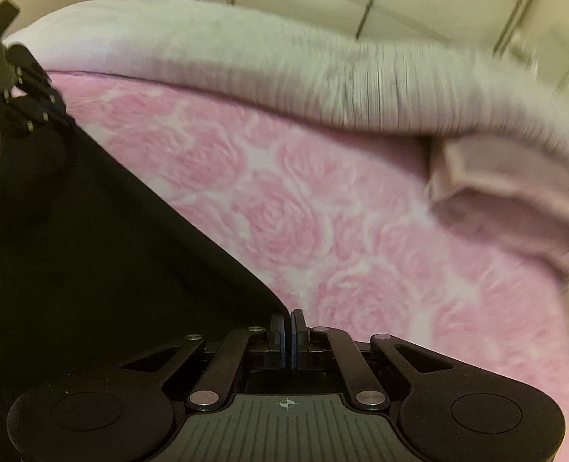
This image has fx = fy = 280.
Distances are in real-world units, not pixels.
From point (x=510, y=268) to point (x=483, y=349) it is 19.4 cm.
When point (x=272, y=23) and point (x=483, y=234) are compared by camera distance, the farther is point (x=272, y=23).
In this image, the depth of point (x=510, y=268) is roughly 37.7 cm.
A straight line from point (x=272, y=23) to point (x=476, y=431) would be 76.6 cm long.
